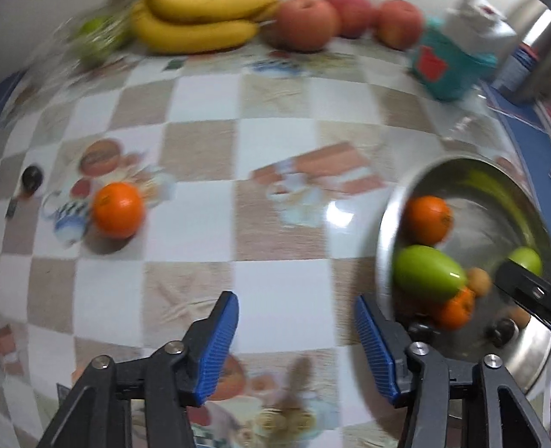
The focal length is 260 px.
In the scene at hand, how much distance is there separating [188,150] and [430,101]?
0.271 m

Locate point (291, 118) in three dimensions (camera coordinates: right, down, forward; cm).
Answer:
(1.3, -9.3, 21.7)

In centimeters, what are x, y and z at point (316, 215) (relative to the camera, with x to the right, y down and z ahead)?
(3.0, -0.6, 18.9)

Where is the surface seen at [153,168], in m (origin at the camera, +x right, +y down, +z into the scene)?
(-0.100, -0.045, 0.196)

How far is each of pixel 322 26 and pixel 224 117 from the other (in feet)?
0.492

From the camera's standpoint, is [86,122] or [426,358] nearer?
[426,358]

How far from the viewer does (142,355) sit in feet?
0.487

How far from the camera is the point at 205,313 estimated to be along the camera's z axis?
0.532 feet

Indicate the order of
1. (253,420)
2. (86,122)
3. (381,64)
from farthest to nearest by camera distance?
(381,64), (86,122), (253,420)

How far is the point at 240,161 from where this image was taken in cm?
20.1

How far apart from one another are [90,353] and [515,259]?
363mm

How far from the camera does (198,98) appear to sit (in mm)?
221

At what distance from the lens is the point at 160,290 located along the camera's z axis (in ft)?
0.542

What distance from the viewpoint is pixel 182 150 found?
0.202m

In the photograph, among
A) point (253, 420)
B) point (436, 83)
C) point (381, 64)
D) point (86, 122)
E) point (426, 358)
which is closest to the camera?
point (426, 358)

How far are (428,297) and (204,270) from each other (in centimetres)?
14.7

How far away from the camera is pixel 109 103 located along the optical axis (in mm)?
218

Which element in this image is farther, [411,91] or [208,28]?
[411,91]

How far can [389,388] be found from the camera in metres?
0.062

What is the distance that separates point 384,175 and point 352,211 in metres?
0.047

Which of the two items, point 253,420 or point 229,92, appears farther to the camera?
point 229,92

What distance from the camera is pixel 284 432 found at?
0.445ft

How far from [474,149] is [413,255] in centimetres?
18.9
